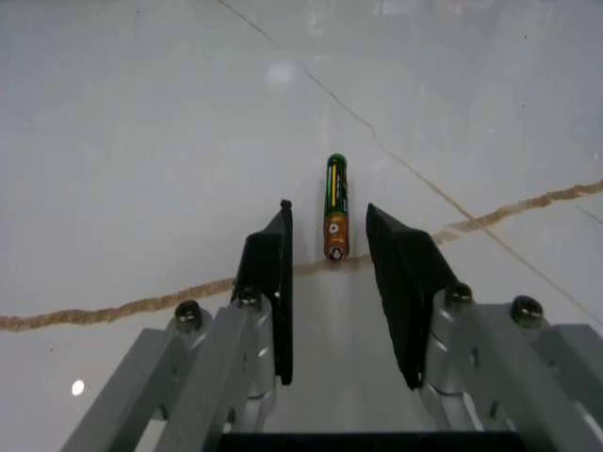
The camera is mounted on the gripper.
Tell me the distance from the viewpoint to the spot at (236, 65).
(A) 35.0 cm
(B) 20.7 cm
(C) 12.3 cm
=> B
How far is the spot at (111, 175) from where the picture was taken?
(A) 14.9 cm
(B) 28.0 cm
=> A
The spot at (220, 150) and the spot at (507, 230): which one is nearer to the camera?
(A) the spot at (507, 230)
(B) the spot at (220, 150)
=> A
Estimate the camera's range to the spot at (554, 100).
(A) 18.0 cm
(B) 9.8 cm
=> A
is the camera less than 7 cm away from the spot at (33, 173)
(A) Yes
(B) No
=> B
